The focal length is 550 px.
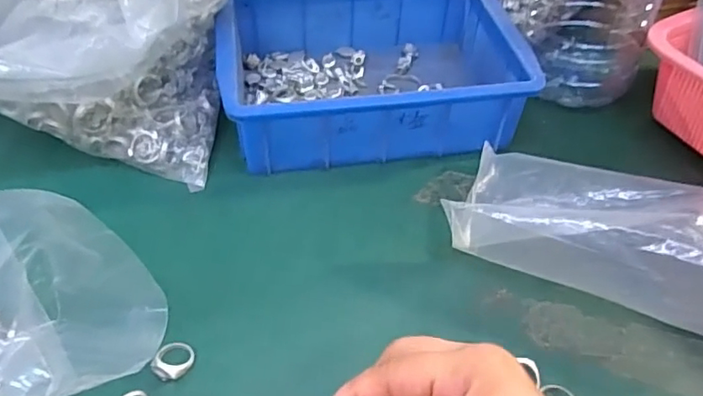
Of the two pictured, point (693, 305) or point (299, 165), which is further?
point (299, 165)

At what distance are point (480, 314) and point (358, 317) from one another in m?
0.08

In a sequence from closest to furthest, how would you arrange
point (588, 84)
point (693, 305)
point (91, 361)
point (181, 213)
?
1. point (91, 361)
2. point (693, 305)
3. point (181, 213)
4. point (588, 84)

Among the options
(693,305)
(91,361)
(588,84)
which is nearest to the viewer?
(91,361)

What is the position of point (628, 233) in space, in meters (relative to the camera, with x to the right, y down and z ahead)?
(0.166, 0.021, 0.336)

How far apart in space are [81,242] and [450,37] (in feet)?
1.33

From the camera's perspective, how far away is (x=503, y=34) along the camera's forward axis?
0.46 metres

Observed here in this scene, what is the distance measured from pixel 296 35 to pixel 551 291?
32.7 centimetres

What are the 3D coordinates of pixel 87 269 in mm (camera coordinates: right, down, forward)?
(-146, 39, 303)

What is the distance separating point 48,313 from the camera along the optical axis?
1.010ft

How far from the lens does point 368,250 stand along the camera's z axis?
1.317 ft

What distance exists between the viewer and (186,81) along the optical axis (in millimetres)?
448

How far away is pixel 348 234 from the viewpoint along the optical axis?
41.1 cm

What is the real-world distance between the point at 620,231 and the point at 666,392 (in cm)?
9.6

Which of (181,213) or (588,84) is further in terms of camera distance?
(588,84)

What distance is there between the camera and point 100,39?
34.8 centimetres

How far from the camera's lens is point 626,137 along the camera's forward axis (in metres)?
0.49

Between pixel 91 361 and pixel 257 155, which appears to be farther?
pixel 257 155

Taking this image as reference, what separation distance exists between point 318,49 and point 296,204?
0.19m

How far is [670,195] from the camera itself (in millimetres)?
385

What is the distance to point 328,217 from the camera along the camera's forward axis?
42.1 cm

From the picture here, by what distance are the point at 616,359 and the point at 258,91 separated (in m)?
0.34

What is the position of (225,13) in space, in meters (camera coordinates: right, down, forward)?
(-0.108, -0.158, 0.469)
